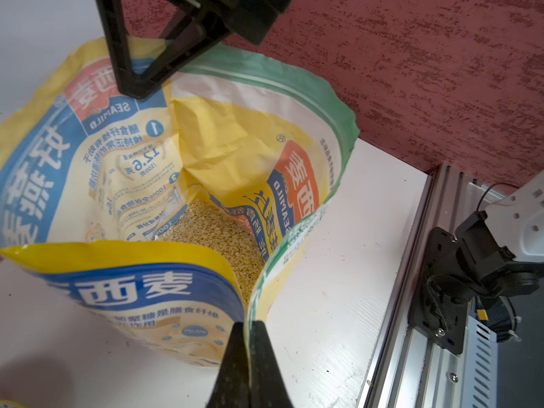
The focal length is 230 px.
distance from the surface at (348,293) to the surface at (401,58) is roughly 18.9 in
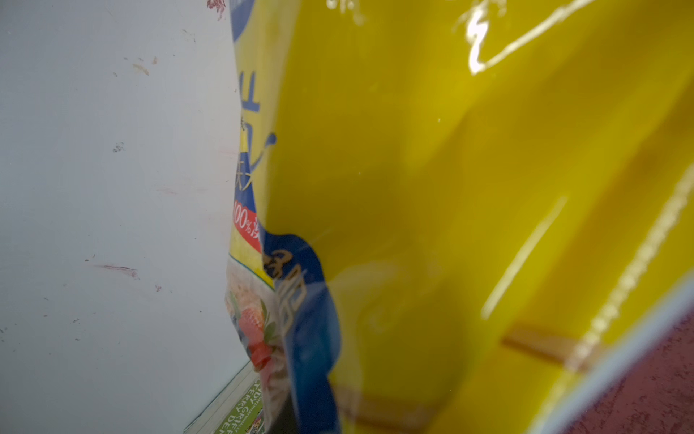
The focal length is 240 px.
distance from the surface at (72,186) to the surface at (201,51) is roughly 5.6 in
